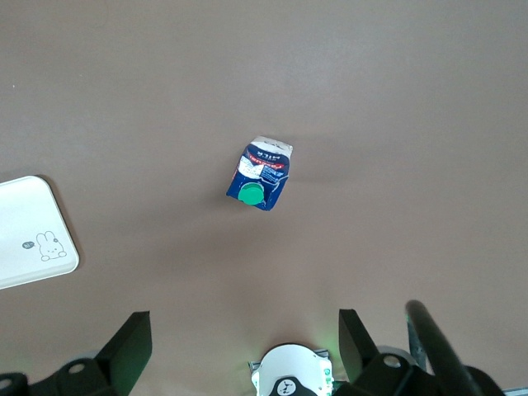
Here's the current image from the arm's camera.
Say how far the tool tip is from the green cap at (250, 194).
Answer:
11.5 in
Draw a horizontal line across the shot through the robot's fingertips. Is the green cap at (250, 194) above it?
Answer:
yes
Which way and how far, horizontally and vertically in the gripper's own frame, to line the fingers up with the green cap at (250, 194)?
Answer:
0.3 in to the left and 1.3 in up
